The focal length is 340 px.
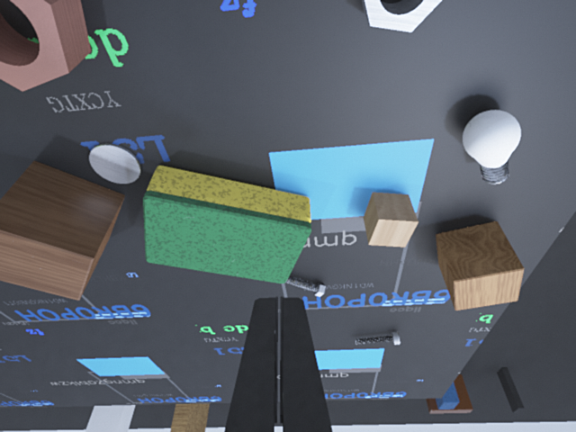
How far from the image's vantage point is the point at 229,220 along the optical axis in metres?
0.17

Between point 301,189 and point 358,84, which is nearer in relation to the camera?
point 358,84

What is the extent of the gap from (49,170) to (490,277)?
9.66 inches

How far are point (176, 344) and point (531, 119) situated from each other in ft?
1.12

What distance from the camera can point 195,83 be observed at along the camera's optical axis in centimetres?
14.8

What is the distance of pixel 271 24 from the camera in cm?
13.1

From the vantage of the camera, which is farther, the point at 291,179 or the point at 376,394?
the point at 376,394

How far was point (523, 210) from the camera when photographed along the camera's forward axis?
0.663 ft

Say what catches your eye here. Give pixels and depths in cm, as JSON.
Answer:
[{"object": "block", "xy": [54, 229], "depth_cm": 16.2}, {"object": "bulb", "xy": [492, 143], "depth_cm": 14.4}, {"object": "nut", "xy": [55, 40], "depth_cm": 11.6}, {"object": "coin", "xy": [115, 163], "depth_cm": 17.7}, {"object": "cube", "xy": [390, 220], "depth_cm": 17.8}, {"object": "bolt", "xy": [308, 284], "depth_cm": 25.2}]

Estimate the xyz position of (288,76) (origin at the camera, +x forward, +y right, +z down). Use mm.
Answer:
(145, 0, -60)

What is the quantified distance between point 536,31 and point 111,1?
6.37 inches

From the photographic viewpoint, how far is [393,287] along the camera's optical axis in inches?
10.41

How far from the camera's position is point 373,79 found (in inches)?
5.74

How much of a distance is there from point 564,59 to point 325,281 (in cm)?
18.6

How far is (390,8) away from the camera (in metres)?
0.12

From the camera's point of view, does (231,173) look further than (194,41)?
Yes

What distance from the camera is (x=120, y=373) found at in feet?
1.33

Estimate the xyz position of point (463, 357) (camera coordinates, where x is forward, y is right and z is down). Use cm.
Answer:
(36.3, 18.8, 15.1)
